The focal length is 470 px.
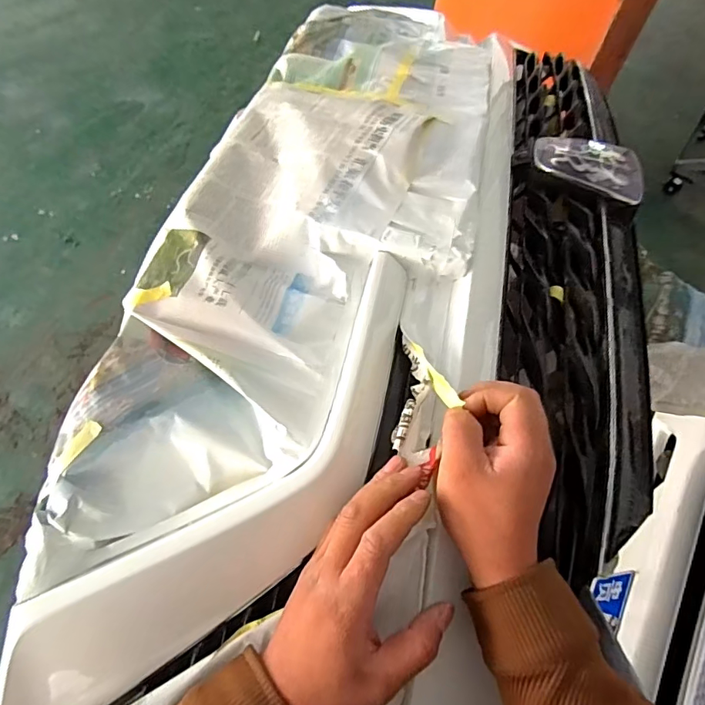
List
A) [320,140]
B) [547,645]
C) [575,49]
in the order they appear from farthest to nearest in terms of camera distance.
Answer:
[575,49] → [320,140] → [547,645]

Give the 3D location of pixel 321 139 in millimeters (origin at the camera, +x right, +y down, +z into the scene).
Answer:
(-34, -233, 522)

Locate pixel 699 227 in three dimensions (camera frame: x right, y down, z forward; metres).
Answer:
(1.521, -0.547, 2.118)

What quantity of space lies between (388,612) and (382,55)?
0.652 m

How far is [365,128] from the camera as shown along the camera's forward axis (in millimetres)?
533

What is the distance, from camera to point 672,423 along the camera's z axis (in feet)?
3.782

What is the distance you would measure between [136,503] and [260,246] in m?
0.270

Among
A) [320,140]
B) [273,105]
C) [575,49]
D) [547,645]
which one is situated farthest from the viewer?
[575,49]

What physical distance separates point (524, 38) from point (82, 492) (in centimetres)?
185.5

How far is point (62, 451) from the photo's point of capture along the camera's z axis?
0.389 meters

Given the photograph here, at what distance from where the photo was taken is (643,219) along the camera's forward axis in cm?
225.3

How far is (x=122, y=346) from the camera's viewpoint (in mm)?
416

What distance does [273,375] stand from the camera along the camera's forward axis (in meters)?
0.407

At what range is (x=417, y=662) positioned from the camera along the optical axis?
302mm

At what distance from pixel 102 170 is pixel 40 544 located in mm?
2304

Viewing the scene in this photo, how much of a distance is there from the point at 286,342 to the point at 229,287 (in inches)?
3.09

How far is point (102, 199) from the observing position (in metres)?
2.074

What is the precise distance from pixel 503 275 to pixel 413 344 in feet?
0.461

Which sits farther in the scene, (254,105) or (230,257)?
(254,105)

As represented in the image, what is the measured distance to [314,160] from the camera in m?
0.507

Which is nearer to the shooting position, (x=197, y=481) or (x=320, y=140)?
(x=197, y=481)

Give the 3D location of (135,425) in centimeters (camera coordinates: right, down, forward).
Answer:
(-18.2, 6.1, 39.0)

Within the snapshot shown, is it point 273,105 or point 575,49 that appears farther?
point 575,49
